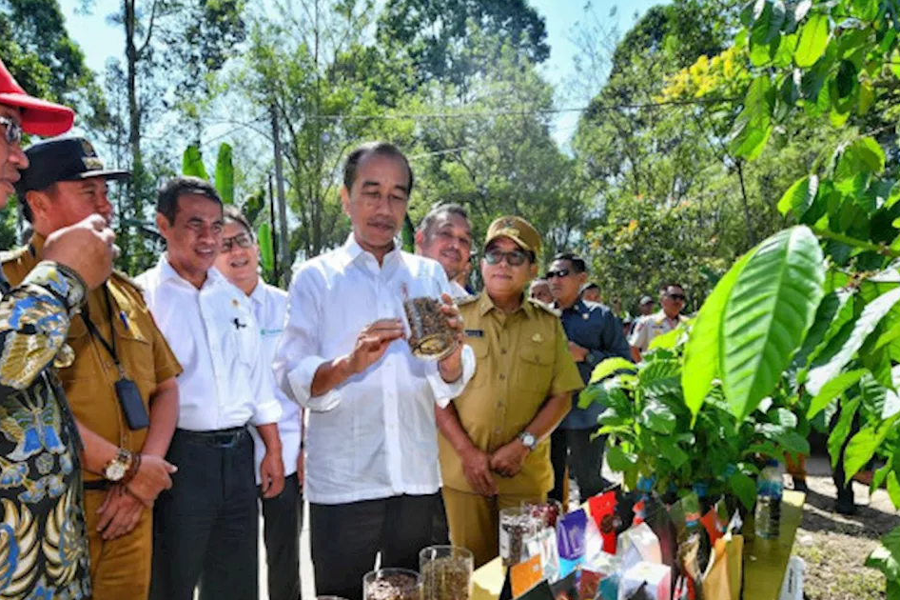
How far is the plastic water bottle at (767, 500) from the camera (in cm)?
249.6
